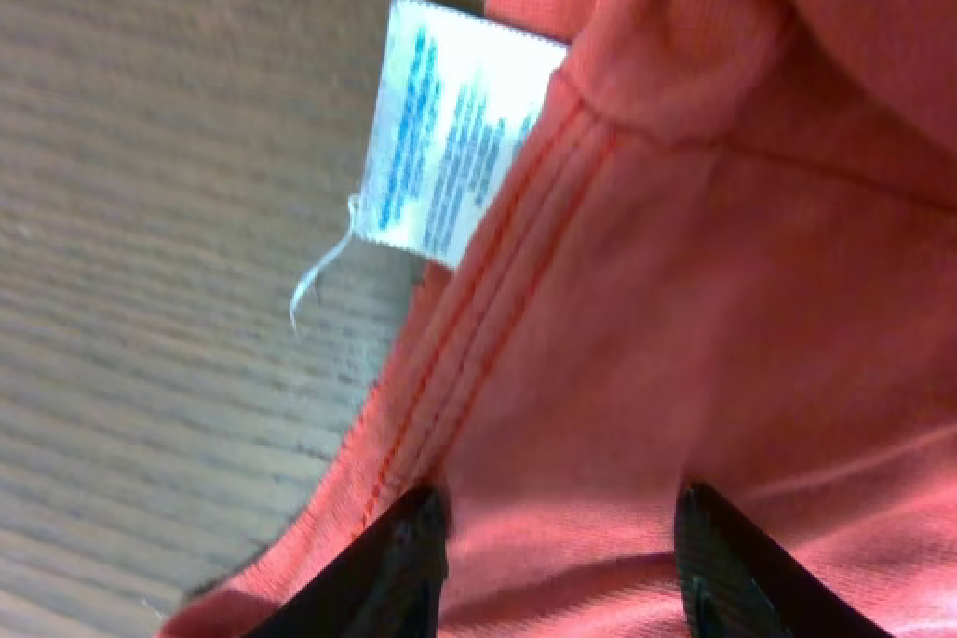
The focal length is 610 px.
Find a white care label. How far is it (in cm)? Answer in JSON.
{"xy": [468, 67], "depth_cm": 7.9}
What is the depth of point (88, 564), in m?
0.110
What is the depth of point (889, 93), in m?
0.075
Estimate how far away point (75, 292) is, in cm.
9.5
